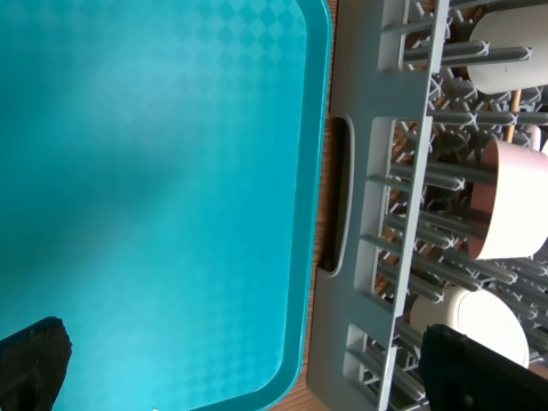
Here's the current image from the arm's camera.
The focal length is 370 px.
camera to the spot at pixel (542, 34) distance pls
Report lengths in centimetres. Answer in JSON.

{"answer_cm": 31.1}

Which one is deeper in the image, the spot at pixel (515, 128) or the spot at pixel (50, 373)? Answer in JSON.

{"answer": "spot at pixel (515, 128)"}

So which is further, the spot at pixel (63, 203) or the spot at pixel (234, 231)? Answer in JSON.

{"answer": "spot at pixel (234, 231)"}

Give me the direct distance from the spot at pixel (542, 34) to the spot at pixel (234, 231). Report lengths in centimetres. Answer in JSON.

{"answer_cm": 29.7}

